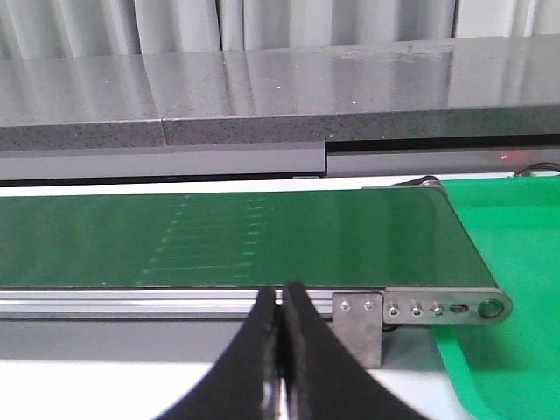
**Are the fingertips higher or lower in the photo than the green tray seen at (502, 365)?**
higher

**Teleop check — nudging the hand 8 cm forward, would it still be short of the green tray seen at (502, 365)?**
yes

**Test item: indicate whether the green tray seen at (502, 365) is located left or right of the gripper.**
right

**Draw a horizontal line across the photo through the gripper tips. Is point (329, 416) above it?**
no

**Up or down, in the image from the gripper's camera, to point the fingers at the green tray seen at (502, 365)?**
down

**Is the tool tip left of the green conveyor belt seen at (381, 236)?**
yes

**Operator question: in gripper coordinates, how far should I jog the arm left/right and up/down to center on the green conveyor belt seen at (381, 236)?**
7.9 cm right; 7.8 cm down

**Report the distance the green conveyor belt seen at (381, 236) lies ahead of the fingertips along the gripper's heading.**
21.5 cm

